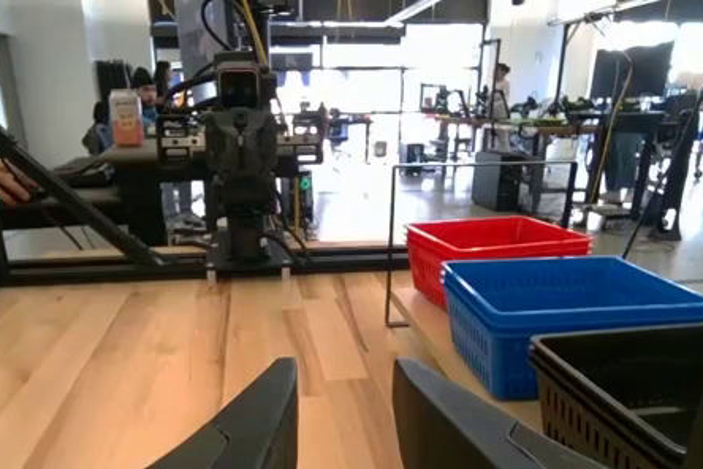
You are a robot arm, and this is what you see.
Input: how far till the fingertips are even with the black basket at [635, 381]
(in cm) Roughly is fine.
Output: Close to 17 centimeters.
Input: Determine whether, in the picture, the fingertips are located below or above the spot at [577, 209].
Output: The fingertips appear below the spot at [577, 209] in the picture.
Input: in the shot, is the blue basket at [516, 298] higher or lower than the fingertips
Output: The blue basket at [516, 298] is higher in the shot.
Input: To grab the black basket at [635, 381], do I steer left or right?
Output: The black basket at [635, 381]? right.
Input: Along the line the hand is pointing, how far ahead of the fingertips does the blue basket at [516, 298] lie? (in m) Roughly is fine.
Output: Approximately 0.30 meters.
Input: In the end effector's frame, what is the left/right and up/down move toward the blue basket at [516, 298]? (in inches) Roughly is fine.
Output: You'd move 6 inches right and 4 inches down.
